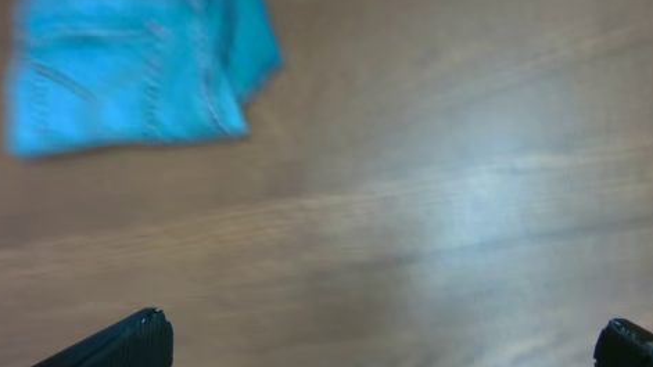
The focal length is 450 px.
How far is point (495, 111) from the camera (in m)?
0.441
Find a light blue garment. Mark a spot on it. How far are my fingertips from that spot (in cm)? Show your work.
Where the fingertips would meet: at (382, 334), depth ~ 9.5 cm
Light blue garment: at (150, 51), depth ~ 42.7 cm
Forward = object depth - fingertip depth = 42.7 - 9.5 = 33.2 cm
Right of the fingertips ~ -22.5 cm
Down from the fingertips ~ -15.2 cm
Distance = sqrt(forward**2 + right**2 + down**2) = sqrt(33.2**2 + (-22.5)**2 + (-15.2)**2) = 42.9 cm
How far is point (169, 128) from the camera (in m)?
0.428
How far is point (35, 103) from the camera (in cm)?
42.8
